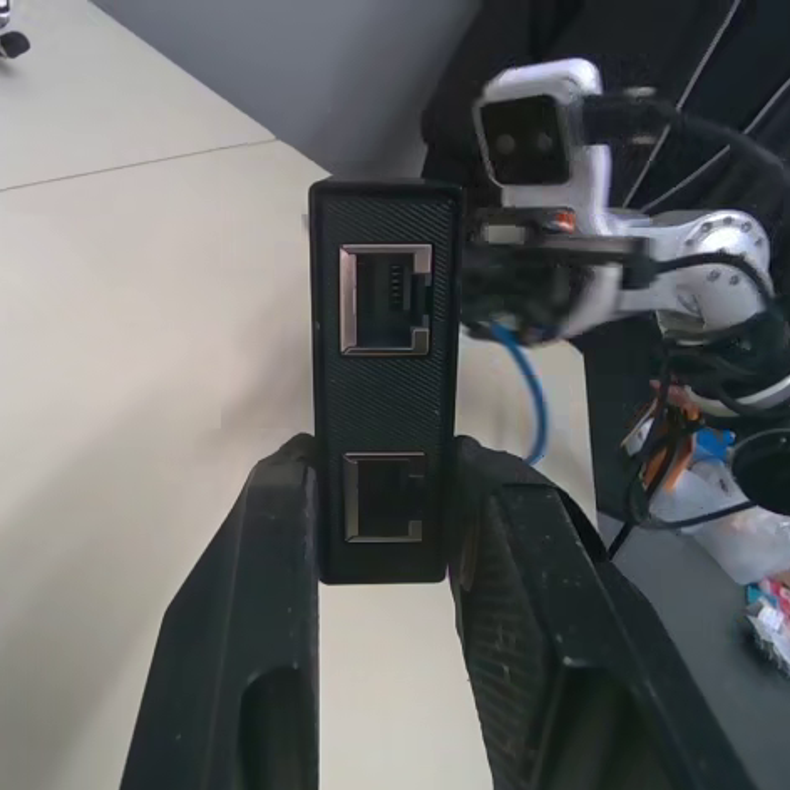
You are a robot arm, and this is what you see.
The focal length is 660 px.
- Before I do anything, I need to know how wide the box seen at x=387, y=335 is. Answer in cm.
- 2.0 centimetres.
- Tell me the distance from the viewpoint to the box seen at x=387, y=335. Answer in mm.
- 90 millimetres.
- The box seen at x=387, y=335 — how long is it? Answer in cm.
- 5.6 centimetres.
